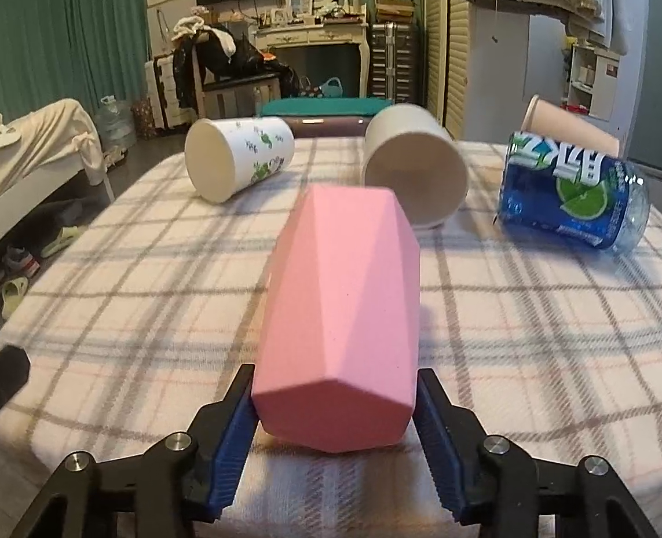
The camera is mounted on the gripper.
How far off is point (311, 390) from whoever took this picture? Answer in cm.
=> 8.9 centimeters
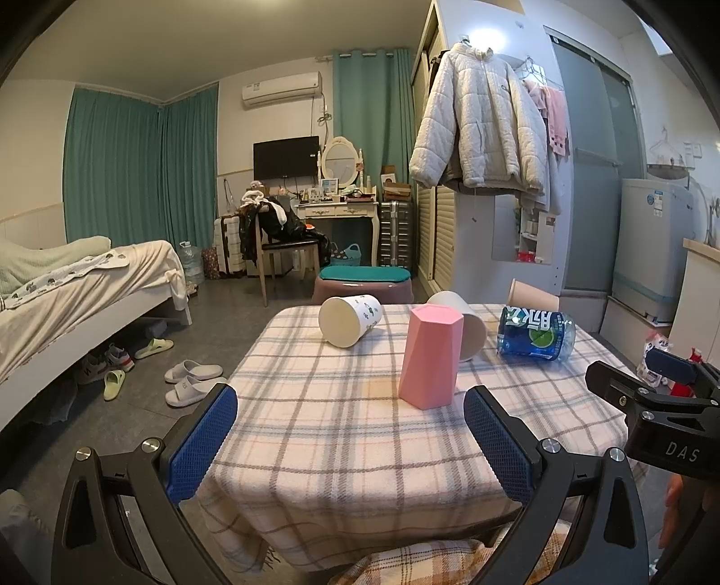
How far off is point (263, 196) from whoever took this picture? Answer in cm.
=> 184.3 centimeters
